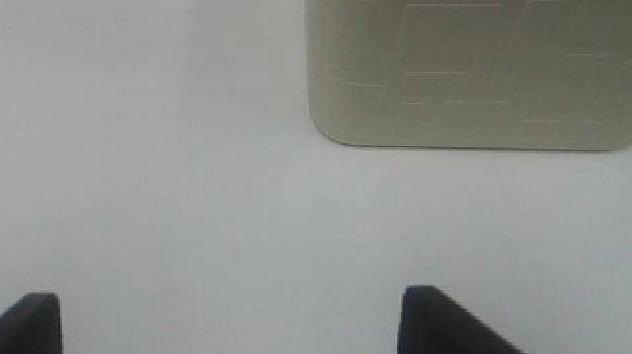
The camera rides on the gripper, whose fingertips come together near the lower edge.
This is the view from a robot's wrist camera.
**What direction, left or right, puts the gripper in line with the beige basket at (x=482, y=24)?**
right

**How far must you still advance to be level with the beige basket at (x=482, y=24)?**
24.1 cm

